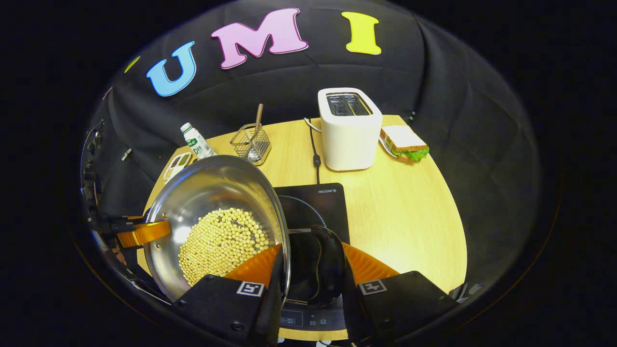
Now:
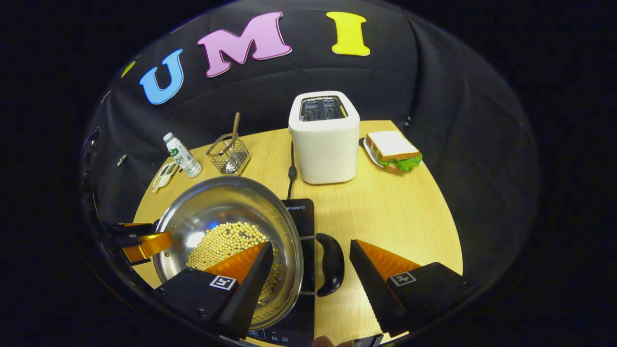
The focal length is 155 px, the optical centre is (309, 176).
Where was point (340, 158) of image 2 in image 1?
[363, 148]
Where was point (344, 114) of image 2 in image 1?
[367, 111]
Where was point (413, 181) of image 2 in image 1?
[422, 170]
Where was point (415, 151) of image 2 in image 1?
[423, 144]
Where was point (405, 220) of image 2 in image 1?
[416, 203]
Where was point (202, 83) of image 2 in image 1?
[215, 74]
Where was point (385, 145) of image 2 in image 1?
[398, 138]
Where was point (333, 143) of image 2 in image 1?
[357, 135]
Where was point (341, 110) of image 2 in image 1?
[363, 106]
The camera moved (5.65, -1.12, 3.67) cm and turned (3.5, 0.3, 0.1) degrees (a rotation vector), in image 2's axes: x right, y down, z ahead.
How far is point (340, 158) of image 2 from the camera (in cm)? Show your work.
Match in image 1: (363, 148)
Lens distortion: too large to triangulate
Depth ≈ 27.7 cm
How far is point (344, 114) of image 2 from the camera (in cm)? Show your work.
Match in image 1: (367, 111)
Lens distortion: too large to triangulate
Depth ≈ 24.9 cm
